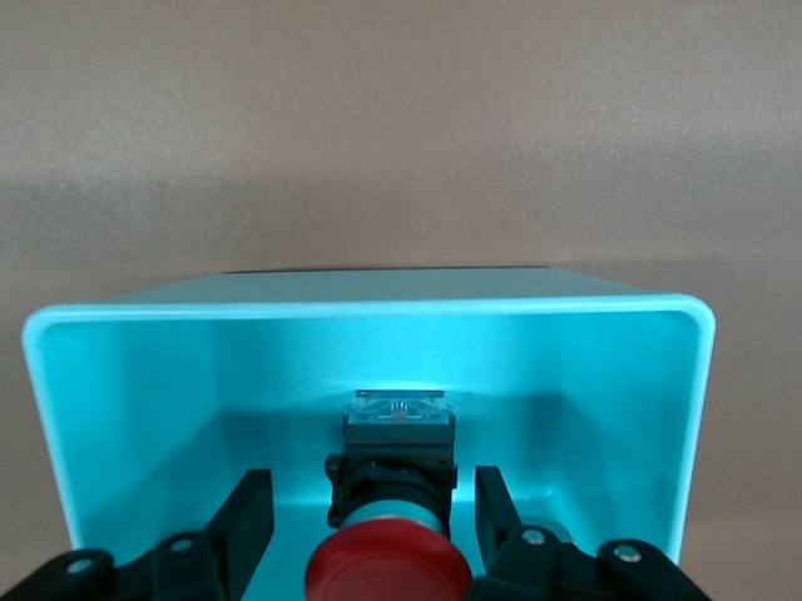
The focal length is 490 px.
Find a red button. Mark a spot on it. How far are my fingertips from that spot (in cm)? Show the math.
Where the fingertips would meet: pixel (374, 489), depth ~ 16.4 cm
Red button: pixel (389, 557), depth ~ 10.1 cm
Forward = object depth - fingertip depth = 10.1 - 16.4 = -6.3 cm
Right of the fingertips ~ 0.7 cm
Down from the fingertips ~ -1.0 cm
Straight-line distance = sqrt(forward**2 + right**2 + down**2) = sqrt((-6.3)**2 + 0.7**2 + (-1.0)**2) = 6.4 cm
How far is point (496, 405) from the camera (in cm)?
17.9
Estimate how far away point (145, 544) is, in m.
0.13
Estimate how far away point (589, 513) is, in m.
0.15
